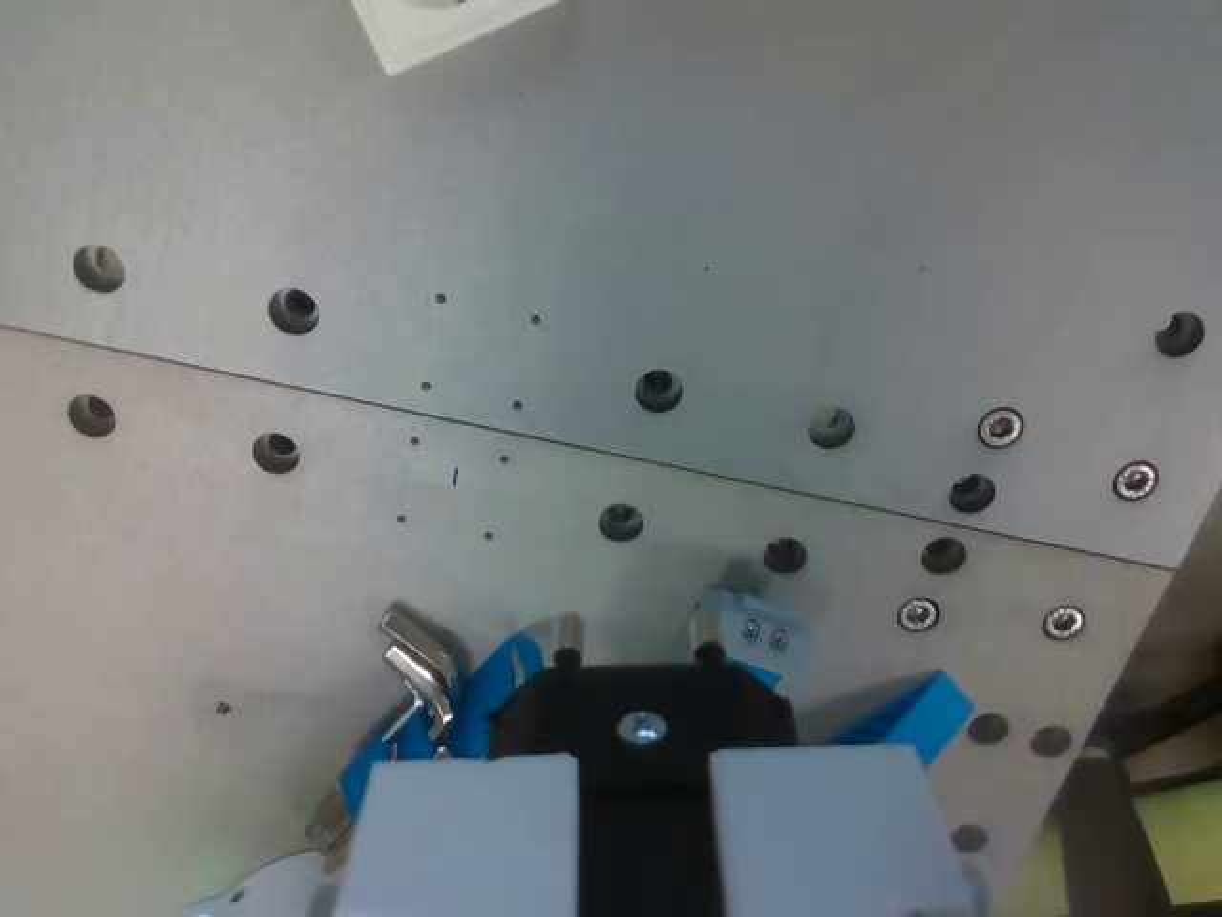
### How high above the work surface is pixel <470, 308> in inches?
Its height is 0.0 inches.

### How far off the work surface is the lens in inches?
The camera is at 16.2 inches.

